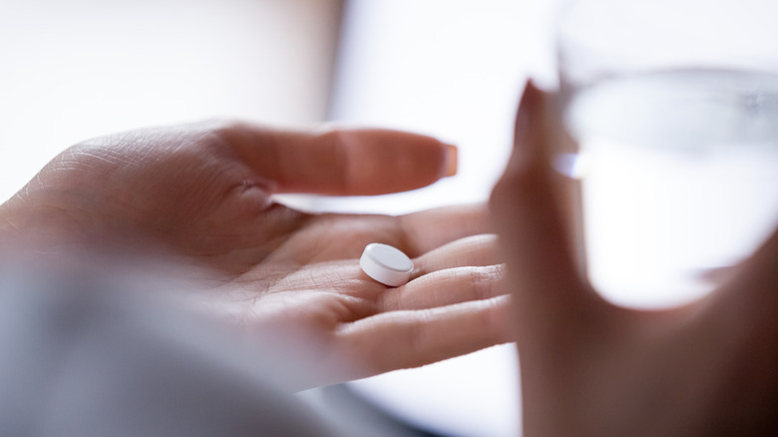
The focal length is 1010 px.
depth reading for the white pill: 0.25 m
